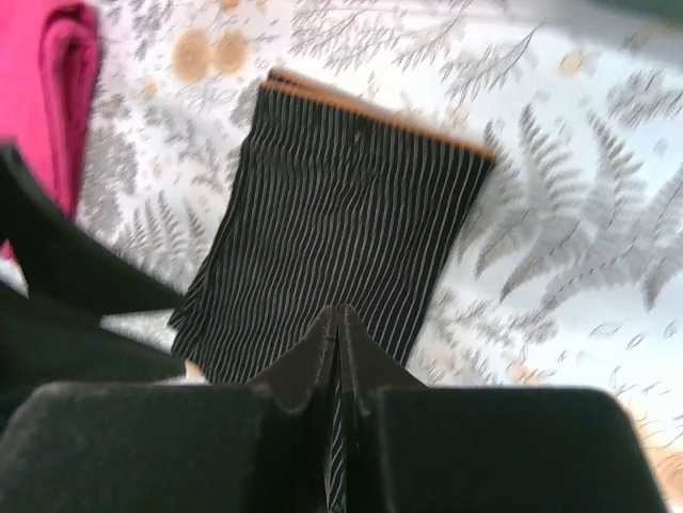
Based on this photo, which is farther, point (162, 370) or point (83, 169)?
point (83, 169)

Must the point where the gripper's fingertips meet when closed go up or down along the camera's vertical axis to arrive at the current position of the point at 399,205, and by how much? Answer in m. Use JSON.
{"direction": "up", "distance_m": 0.051}

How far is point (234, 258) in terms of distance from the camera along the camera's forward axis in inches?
12.53

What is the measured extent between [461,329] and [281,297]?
0.413 ft

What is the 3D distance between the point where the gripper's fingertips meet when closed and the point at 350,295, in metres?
0.115

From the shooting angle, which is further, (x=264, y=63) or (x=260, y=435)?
(x=264, y=63)

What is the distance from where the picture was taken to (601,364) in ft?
0.682

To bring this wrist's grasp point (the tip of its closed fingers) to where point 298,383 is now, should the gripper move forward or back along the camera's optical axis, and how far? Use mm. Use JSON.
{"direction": "back", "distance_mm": 68}

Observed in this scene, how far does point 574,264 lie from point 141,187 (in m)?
0.339

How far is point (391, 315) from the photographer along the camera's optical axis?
0.252 meters

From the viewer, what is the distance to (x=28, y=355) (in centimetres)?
16.7

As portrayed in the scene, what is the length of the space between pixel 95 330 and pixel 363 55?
209mm

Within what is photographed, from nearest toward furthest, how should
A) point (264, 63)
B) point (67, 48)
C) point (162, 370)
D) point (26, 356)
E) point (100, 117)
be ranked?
point (26, 356)
point (162, 370)
point (264, 63)
point (67, 48)
point (100, 117)

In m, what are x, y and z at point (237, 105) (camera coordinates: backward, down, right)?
(-0.304, -0.114, -0.076)

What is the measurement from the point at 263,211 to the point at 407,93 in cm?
12.5

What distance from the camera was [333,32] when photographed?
0.261 m

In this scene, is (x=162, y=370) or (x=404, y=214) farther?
(x=404, y=214)

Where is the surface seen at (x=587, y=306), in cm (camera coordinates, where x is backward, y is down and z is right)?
(-20.8, 2.2, 12.3)

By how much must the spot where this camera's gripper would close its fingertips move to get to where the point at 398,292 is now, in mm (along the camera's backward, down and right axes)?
(-98, -1, 35)

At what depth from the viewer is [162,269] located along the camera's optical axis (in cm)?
36.3

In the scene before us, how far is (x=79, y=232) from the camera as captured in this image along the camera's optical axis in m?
0.215

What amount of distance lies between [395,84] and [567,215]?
0.120 meters

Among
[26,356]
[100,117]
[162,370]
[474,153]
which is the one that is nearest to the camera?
[26,356]

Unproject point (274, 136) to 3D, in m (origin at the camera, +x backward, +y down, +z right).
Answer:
(-0.285, -0.085, -0.046)

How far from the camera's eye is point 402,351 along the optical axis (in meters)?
0.254

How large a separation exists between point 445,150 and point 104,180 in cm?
32.6

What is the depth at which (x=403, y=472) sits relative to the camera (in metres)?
0.035
